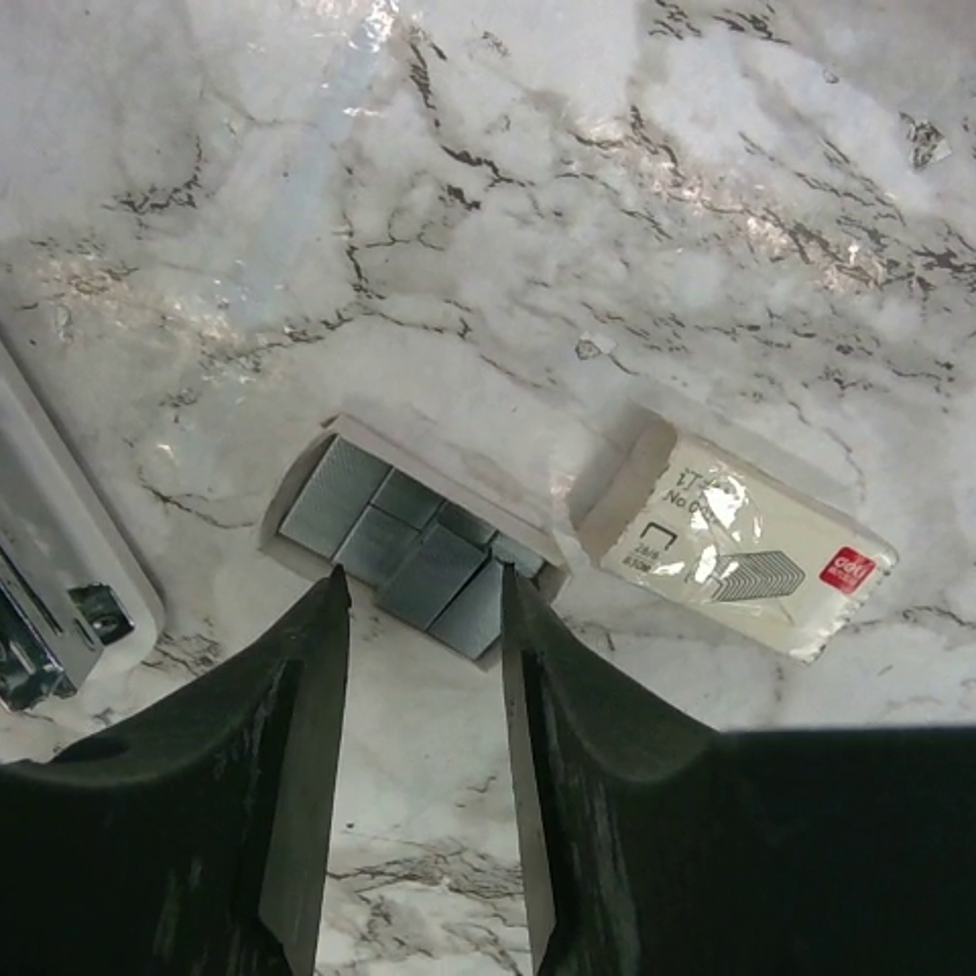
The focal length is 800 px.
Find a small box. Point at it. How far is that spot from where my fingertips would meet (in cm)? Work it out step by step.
Where the fingertips would meet: pixel (424, 598), depth ≈ 14.9 cm
Small box: pixel (688, 523), depth ≈ 15.3 cm
Forward = object depth − fingertip depth = 15.3 − 14.9 = 0.4 cm
Right of the fingertips ≈ 5.0 cm
Down from the fingertips ≈ -1.4 cm
Distance = √(forward² + right² + down²) = √(0.4² + 5.0² + (-1.4)²) = 5.2 cm
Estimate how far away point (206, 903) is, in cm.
6.3
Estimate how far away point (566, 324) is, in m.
0.154
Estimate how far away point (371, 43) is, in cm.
13.4
